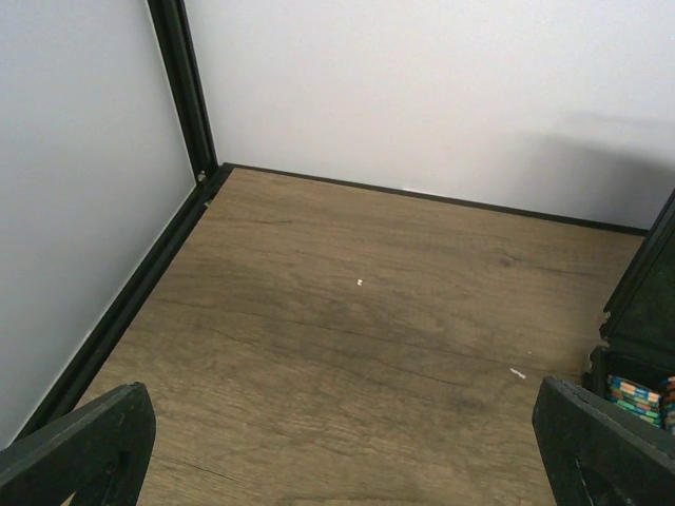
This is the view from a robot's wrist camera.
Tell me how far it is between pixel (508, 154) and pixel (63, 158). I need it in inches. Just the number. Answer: 19.4
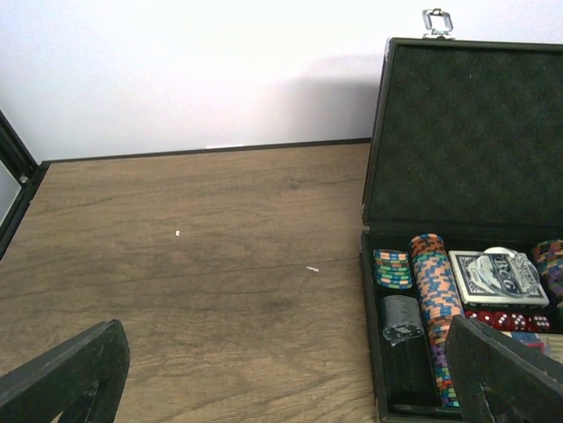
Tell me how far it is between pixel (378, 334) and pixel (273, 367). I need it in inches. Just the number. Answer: 4.3
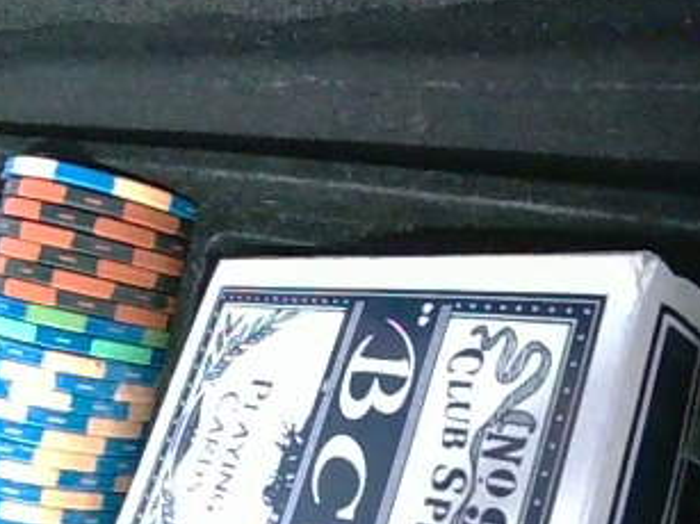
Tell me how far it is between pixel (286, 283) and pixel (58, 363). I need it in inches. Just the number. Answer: 1.8
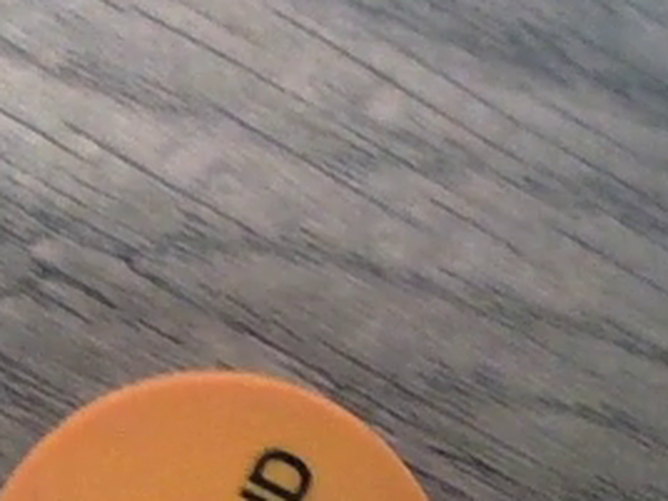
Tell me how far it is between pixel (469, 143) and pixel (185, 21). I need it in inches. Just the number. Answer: 1.2
